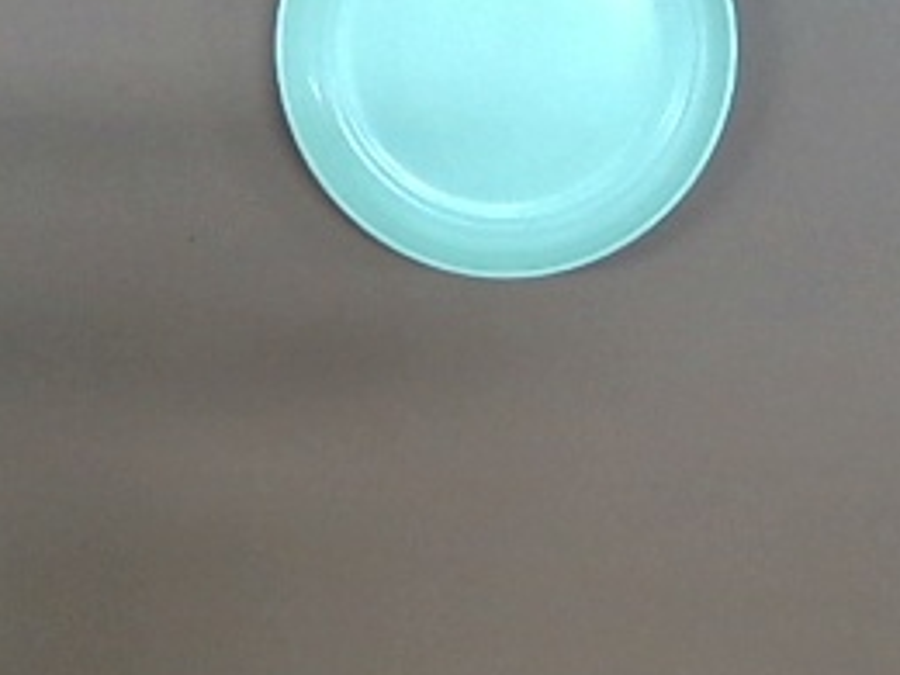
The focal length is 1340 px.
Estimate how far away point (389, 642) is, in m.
0.681
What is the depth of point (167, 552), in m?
0.672
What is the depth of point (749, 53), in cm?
60.2
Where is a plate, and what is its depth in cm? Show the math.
Pixel: (507, 1)
Opposite edges: (278, 46), (735, 46)
Apparent span = 735 − 278 = 457 px
Real span ≈ 20.3 cm
Distance = focal length × real span ÷ apparent span = 1340 × 20.3 ÷ 457 = 59.5 cm
